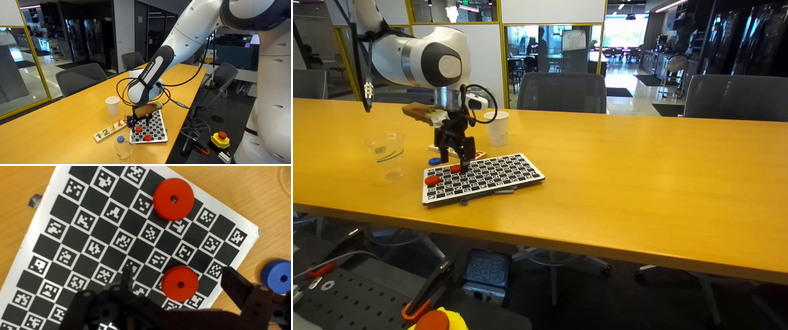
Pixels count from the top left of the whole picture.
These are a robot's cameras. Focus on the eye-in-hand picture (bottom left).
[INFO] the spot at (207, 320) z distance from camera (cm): 8.8
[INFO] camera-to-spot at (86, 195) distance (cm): 15.1
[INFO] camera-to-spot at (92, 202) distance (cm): 15.3
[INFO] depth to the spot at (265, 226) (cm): 17.7
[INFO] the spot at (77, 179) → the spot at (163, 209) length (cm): 8.1
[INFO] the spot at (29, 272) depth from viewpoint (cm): 16.2
